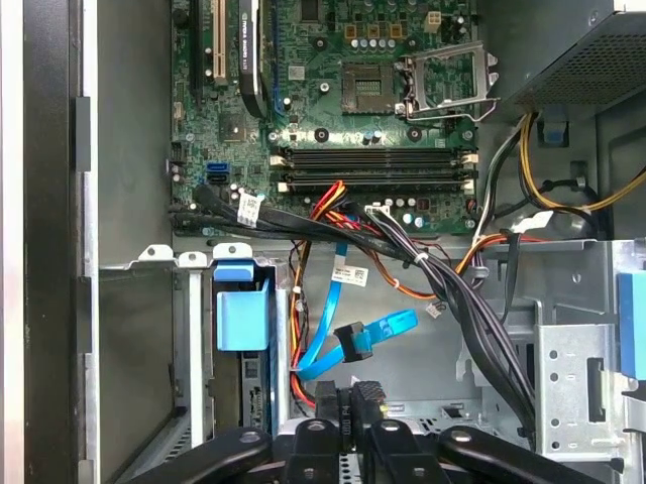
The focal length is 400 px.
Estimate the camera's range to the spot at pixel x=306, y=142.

323 millimeters.

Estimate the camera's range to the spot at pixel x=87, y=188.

168 millimeters.

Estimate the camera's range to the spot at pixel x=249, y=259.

181 millimeters.

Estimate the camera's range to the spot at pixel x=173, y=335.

330 millimeters.

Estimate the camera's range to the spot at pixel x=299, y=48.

325 millimeters.

